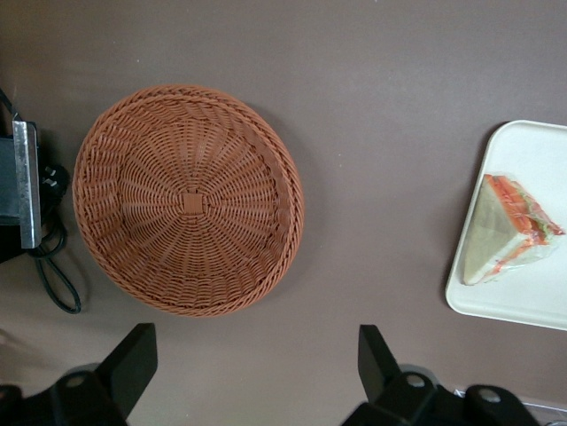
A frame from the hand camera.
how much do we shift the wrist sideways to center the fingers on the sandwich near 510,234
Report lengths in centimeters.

25.4 cm right

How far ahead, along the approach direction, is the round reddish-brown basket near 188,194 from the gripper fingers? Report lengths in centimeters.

30.6 cm

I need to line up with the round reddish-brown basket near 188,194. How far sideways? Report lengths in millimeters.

117 mm left

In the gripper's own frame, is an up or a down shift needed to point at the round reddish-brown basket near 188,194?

up

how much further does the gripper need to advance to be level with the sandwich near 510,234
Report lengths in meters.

0.203 m

